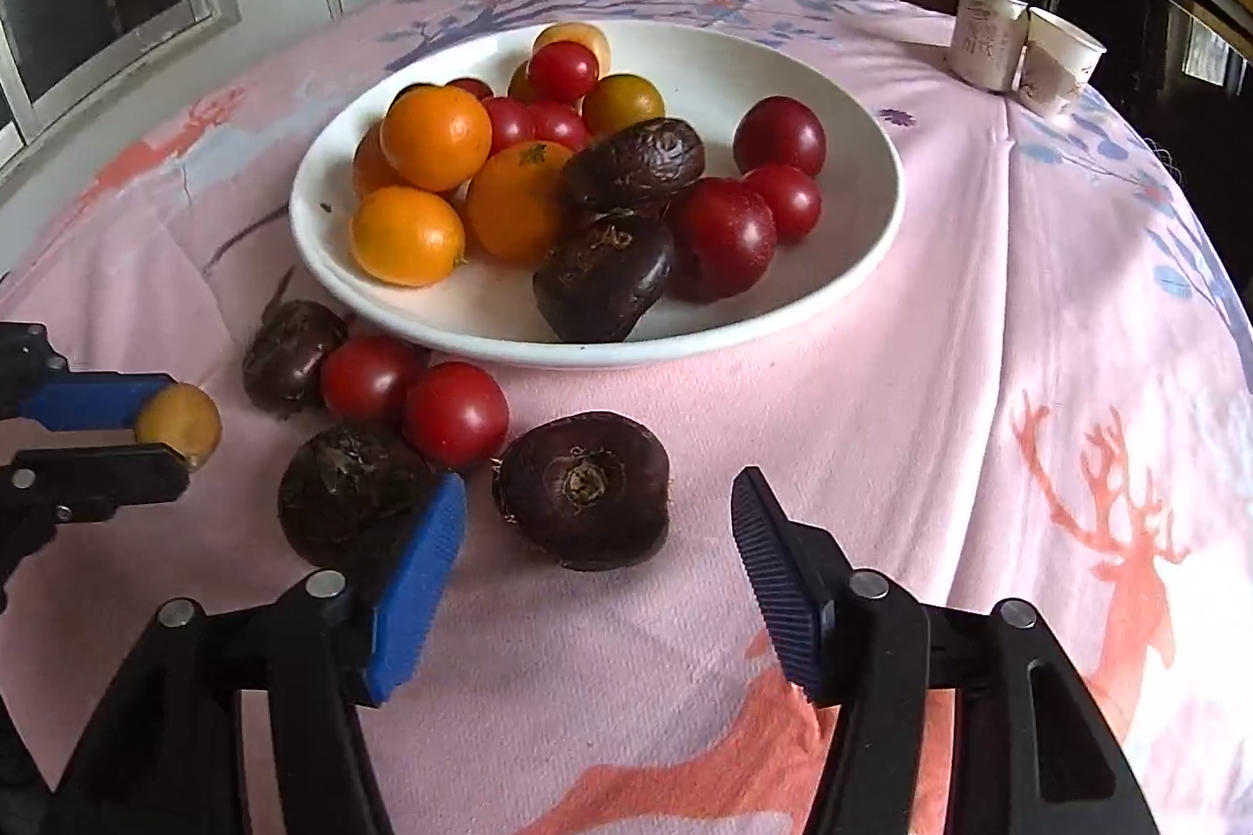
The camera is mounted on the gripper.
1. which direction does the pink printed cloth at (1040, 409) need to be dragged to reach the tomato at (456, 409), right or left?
left
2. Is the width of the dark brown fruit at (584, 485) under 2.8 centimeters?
no
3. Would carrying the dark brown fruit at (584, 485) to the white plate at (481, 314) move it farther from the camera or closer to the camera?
farther
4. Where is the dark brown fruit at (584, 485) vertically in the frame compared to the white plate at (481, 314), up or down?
down
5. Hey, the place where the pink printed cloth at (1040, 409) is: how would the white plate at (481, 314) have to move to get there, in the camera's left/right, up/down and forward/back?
right 19.7 centimeters, down 3.3 centimeters, back 2.9 centimeters
